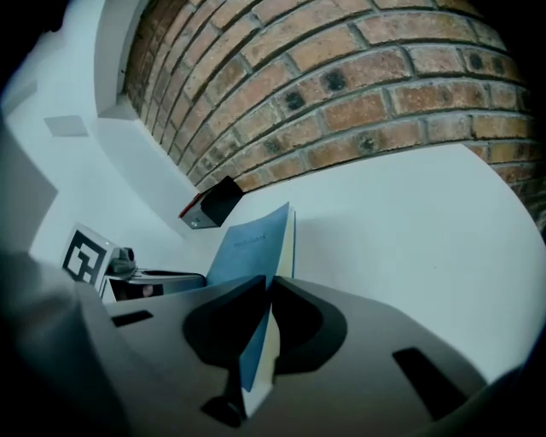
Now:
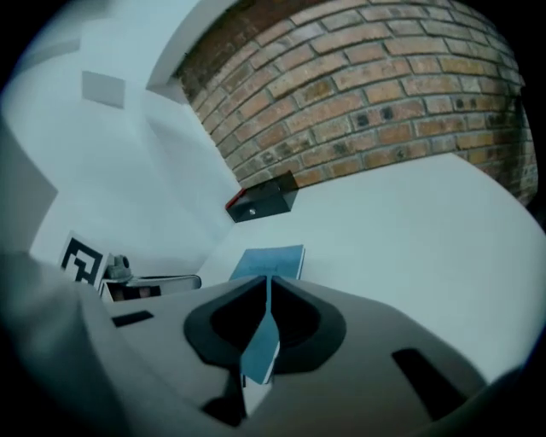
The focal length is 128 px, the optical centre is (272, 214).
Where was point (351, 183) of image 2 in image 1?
[284, 193]
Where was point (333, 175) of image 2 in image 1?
[274, 178]
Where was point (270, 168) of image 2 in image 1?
[213, 173]
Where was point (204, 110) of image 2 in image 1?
[149, 123]
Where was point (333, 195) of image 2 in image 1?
[257, 212]
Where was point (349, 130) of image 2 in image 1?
[278, 119]
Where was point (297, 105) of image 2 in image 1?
[212, 102]
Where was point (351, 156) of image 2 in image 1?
[289, 154]
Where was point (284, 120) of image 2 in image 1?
[206, 123]
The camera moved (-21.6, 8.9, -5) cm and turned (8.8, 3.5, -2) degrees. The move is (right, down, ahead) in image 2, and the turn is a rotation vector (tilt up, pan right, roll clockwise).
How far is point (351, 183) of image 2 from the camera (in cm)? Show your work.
Same point in image 1: (284, 193)
Lens distortion: too large to triangulate
Depth ≈ 33.2 cm
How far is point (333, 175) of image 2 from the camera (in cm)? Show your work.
Same point in image 1: (274, 178)
Lens distortion: too large to triangulate
Depth ≈ 39.2 cm
